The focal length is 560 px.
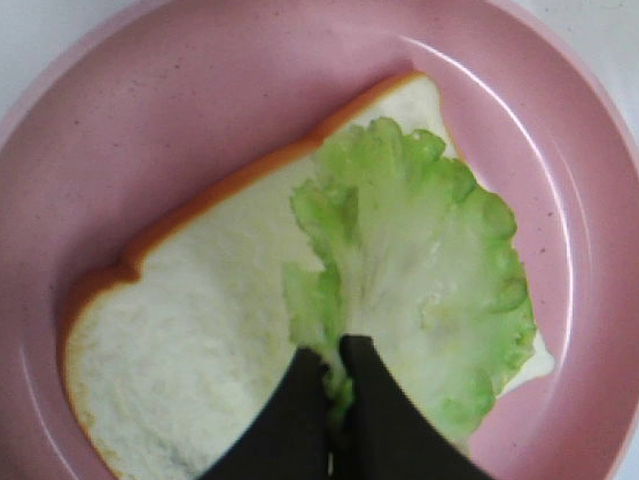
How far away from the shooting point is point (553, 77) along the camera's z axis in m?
0.170

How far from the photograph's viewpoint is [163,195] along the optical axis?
0.166m

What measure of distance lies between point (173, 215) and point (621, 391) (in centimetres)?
16.0

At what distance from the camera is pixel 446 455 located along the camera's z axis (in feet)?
0.248

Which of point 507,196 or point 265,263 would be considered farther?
point 507,196

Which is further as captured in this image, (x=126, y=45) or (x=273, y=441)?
(x=126, y=45)

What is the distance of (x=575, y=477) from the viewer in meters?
0.198

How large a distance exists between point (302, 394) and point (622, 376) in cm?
15.0

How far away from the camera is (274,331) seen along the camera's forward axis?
155 millimetres

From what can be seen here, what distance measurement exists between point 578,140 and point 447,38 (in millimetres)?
55

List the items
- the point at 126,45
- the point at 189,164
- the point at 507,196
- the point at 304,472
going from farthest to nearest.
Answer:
the point at 507,196, the point at 189,164, the point at 126,45, the point at 304,472

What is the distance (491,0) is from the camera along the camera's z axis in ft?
0.508

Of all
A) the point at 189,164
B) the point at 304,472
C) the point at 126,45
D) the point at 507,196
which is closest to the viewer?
the point at 304,472

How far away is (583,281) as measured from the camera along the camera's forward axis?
0.200 metres

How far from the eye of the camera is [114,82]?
0.490 ft

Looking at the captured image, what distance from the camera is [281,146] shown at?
172 millimetres

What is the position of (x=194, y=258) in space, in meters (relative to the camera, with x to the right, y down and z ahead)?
(-0.033, 0.005, 0.148)

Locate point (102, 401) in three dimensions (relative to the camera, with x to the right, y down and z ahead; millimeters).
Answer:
(-57, 42, 151)

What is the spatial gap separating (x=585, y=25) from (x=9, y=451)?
0.224m

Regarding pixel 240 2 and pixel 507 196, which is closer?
pixel 240 2

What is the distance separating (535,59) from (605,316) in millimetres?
93

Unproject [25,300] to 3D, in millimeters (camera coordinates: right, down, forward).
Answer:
(-80, 16, 158)

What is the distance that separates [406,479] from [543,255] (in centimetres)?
14.6
